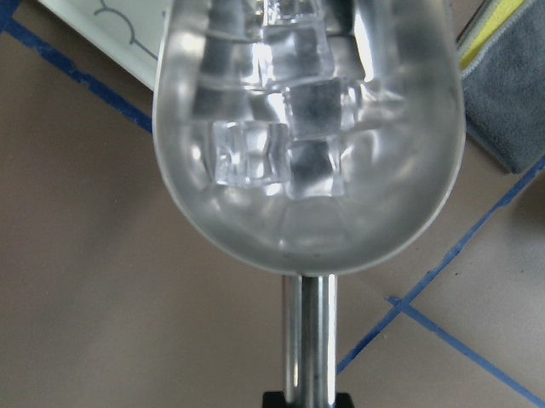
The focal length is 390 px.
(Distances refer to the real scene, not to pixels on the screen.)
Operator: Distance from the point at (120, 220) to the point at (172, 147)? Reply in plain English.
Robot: Estimated: 7.7 inches.
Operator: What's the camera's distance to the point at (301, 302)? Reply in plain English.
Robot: It's roughly 4.7 inches from the lens.
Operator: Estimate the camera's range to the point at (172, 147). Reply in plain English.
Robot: The depth is 5.2 inches.
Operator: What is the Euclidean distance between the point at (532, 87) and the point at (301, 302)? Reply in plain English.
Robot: Close to 11.8 inches.
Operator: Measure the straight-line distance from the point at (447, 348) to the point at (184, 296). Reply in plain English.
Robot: Straight line: 11.1 inches.
